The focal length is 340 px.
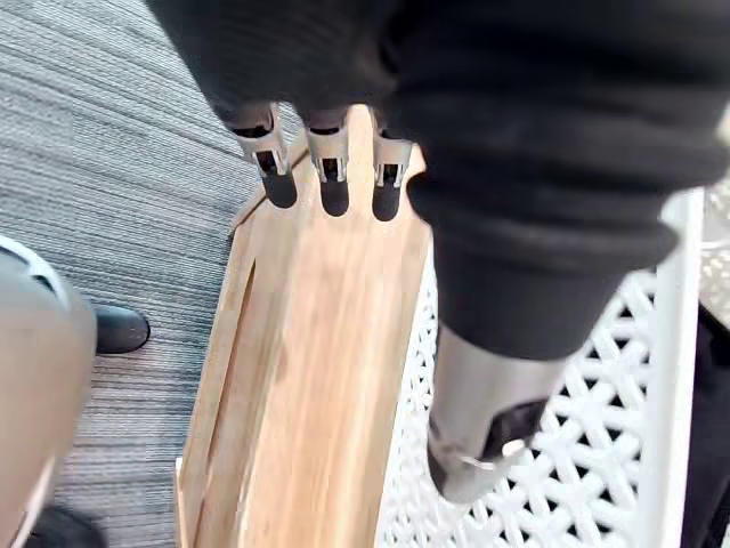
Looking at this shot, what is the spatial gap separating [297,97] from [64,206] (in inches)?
22.46

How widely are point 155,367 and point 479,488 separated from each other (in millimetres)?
556

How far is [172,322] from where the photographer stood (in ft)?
1.702

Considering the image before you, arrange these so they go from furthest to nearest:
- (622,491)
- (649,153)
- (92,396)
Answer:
(92,396)
(622,491)
(649,153)

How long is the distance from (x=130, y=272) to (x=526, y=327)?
578mm

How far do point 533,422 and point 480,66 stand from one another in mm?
67

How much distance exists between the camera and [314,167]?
15.8 cm

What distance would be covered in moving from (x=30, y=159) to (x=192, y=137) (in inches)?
7.96

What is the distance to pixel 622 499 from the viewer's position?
84 mm

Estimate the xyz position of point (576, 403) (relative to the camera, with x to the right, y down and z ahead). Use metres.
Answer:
(0.059, 0.035, 0.100)

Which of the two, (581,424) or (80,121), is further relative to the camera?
(80,121)

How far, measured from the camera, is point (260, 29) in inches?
1.99

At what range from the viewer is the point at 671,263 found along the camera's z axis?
0.286ft

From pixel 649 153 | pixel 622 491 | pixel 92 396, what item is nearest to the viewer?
pixel 649 153

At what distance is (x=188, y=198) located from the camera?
1.744 feet

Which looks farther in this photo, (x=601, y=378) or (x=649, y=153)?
(x=601, y=378)

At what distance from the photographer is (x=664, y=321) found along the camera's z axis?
0.086 metres

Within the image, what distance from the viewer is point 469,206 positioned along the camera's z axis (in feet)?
0.179

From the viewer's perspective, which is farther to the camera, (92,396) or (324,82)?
(92,396)

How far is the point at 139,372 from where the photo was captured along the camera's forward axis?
498 mm

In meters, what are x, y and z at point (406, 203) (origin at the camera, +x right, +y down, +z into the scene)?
(0.017, -0.042, 0.181)

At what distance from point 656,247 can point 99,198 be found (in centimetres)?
61.7

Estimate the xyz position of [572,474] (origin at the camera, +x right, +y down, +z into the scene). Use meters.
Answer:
(0.056, 0.054, 0.096)
